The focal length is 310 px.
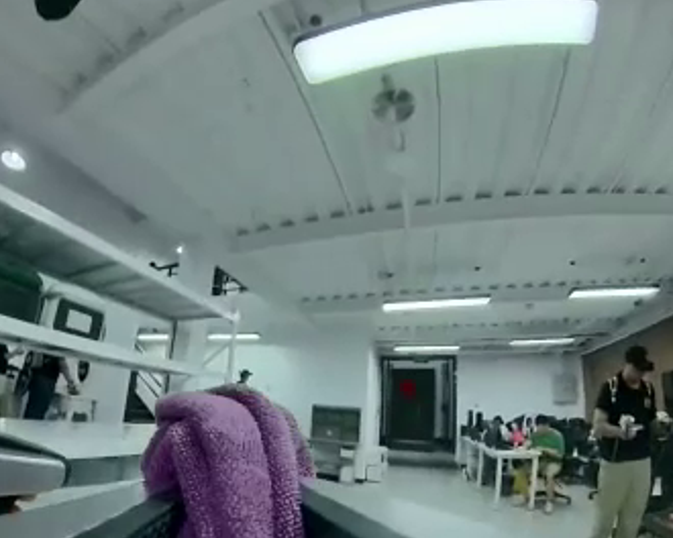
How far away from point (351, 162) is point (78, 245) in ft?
6.09

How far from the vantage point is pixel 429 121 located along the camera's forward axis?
1.96 metres

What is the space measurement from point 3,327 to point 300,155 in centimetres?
203.3

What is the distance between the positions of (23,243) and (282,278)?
3.23m

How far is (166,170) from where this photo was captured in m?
2.15

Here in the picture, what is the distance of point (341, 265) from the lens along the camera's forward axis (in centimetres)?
378.2

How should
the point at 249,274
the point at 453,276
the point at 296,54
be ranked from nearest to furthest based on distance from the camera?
the point at 296,54 → the point at 249,274 → the point at 453,276

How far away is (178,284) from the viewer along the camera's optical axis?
1.53 m

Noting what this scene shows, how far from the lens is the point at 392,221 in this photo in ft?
8.94

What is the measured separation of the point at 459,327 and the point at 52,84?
6348mm

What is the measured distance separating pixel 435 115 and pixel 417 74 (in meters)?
0.32

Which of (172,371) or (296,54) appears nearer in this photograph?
(296,54)

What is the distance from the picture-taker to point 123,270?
49.54 inches

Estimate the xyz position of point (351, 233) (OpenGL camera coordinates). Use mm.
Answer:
(136, 310, -2775)

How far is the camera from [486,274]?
3.96 m

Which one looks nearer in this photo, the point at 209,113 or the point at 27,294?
the point at 27,294

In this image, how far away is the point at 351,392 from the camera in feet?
16.88

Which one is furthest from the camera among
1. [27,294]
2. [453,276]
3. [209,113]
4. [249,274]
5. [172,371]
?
[453,276]

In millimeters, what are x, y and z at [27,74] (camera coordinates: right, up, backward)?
(-1657, 1287, -1113)

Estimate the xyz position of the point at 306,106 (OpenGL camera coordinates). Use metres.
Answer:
(-0.137, 0.985, -1.828)

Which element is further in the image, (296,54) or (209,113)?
(209,113)

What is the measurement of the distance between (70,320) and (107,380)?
11.464ft

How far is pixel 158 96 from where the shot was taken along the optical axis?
156.9cm
